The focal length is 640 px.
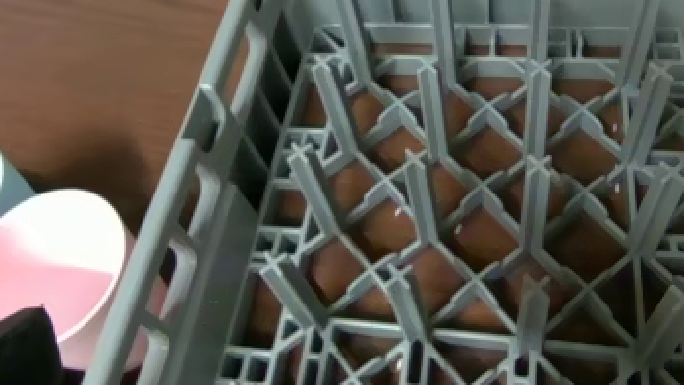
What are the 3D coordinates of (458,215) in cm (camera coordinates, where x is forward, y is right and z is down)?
(34.5, 6.4, 1.2)

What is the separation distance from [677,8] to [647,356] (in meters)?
0.21

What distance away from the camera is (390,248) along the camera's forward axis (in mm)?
352

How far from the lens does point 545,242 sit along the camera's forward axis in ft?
1.09

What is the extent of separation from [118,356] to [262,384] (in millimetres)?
84

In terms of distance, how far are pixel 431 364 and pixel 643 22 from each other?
8.41 inches

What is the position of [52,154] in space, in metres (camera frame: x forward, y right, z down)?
(0.444, -0.196, -0.027)

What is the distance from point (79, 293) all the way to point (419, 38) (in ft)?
0.83

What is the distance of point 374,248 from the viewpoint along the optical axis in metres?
0.35

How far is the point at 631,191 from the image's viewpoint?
327 mm

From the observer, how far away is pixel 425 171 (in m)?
0.28

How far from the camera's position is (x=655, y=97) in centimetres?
28.9

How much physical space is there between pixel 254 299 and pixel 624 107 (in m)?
0.23

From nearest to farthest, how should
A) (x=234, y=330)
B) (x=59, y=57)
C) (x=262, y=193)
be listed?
(x=234, y=330)
(x=262, y=193)
(x=59, y=57)

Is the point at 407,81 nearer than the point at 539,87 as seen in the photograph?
No

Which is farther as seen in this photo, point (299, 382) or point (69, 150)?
point (69, 150)

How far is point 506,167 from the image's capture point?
0.36 m

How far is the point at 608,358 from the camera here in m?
0.29

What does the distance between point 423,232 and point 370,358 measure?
0.07 meters

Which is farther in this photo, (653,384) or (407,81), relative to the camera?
(407,81)

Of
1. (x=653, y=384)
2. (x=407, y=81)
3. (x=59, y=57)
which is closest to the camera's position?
(x=653, y=384)

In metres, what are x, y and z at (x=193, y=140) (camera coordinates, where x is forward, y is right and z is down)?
(0.300, -0.068, -0.025)

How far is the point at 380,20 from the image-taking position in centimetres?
41.9
